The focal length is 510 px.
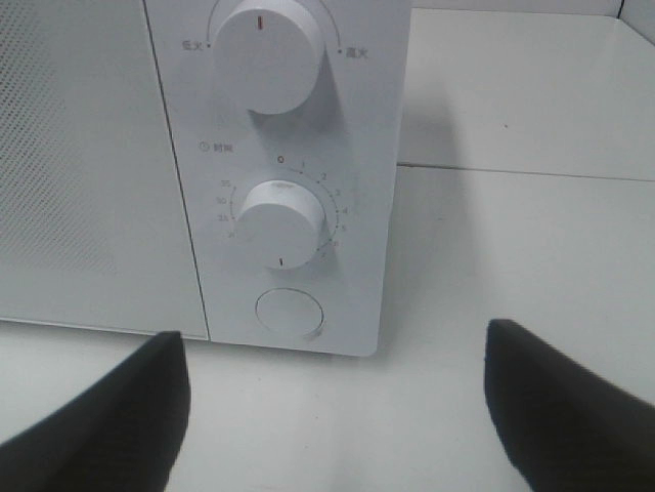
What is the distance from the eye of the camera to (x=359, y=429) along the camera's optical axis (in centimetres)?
26.5

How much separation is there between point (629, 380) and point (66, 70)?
34.1cm

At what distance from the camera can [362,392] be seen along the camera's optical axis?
0.933 feet

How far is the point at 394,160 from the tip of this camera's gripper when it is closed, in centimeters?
11.1

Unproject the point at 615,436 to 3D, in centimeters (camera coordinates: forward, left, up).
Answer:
(7.7, -4.3, -3.1)

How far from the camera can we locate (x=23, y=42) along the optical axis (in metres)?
0.204

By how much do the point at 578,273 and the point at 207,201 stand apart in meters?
0.296

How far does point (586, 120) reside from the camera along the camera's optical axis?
0.611 metres

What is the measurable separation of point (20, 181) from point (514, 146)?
45.9cm

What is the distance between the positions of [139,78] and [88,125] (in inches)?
1.40

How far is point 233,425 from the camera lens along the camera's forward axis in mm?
261

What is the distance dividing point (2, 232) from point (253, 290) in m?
0.131

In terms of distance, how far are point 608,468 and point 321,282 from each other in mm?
179

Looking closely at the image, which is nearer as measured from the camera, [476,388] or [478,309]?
[476,388]

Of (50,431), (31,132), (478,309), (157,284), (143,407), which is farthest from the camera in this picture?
(478,309)

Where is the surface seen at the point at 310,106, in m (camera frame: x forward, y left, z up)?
(0.201, 0.007, 0.047)

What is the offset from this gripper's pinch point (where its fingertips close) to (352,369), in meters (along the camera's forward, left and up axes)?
(0.176, -0.014, -0.051)

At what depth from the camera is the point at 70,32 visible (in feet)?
0.652

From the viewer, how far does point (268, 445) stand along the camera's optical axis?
0.254 m

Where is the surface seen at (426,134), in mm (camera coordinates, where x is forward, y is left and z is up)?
(549, -105, 99)

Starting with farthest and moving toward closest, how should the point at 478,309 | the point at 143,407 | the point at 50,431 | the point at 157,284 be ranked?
the point at 478,309 > the point at 157,284 > the point at 143,407 > the point at 50,431

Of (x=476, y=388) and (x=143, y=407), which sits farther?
(x=476, y=388)

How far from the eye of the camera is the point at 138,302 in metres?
0.279

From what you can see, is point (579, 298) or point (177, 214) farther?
point (579, 298)

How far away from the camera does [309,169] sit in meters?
0.217

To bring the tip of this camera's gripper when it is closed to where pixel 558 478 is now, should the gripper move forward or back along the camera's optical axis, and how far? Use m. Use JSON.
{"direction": "back", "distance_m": 0.029}

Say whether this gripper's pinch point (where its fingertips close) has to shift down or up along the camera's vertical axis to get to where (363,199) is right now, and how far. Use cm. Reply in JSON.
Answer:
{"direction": "up", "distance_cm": 4.3}
